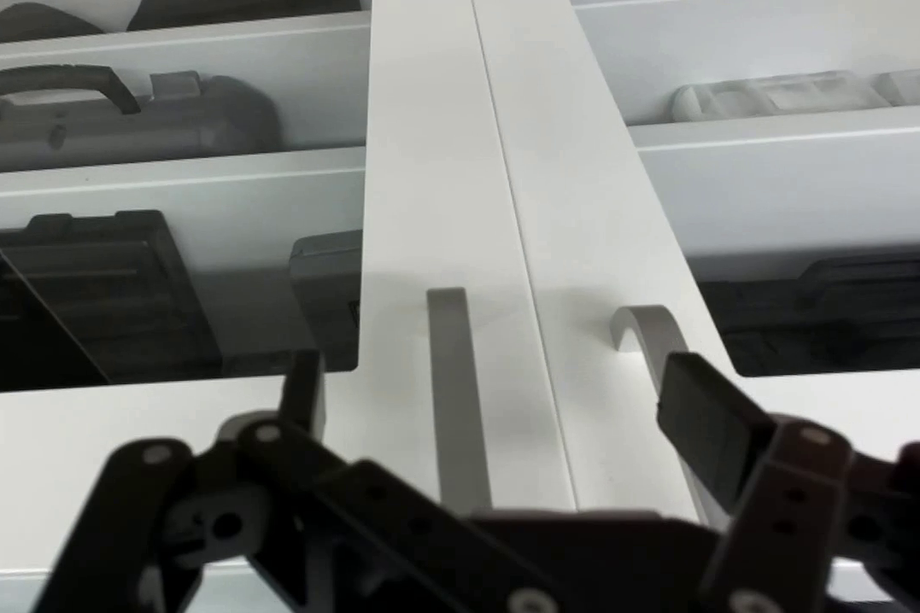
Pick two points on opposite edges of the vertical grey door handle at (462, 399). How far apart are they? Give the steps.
True size ≈ 1.3 cm
Endpoints: (433, 403), (478, 398)
Apparent size = √((478 − 433)² + (403 − 398)²) = 45 px
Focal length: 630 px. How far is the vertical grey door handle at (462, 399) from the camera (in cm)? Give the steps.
Distance = focal length × true size ÷ apparent size = 630 × 1.3 ÷ 45 = 18.2 cm
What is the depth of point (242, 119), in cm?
54.4
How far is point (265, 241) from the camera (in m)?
0.451
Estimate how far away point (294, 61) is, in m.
0.567
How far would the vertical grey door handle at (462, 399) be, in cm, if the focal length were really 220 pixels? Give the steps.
Distance = focal length × true size ÷ apparent size = 220 × 1.3 ÷ 45 = 6.4 cm
